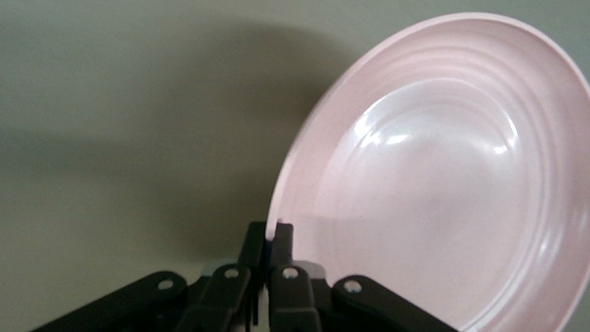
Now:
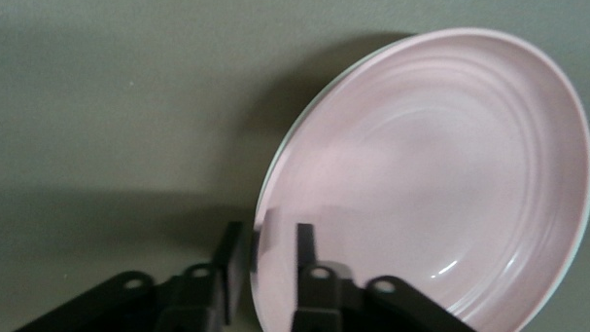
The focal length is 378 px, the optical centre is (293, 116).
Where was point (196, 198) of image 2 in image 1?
hidden
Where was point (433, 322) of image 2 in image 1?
on the gripper
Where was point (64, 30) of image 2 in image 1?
[263, 72]
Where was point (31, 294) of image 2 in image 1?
[227, 217]
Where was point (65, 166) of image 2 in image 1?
[254, 145]
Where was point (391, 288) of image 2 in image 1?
on the gripper
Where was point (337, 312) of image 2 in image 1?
on the gripper
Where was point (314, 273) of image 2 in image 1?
on the gripper
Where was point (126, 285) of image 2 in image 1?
on the gripper
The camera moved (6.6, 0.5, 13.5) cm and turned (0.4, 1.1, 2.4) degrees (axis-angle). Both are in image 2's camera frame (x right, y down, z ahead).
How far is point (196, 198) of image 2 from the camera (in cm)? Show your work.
In image 1: hidden, so can't triangulate
Depth by eye ≈ 18.3 cm
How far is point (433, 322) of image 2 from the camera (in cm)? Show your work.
In image 1: it moves with the camera, so can't triangulate
Depth by eye ≈ 9.4 cm
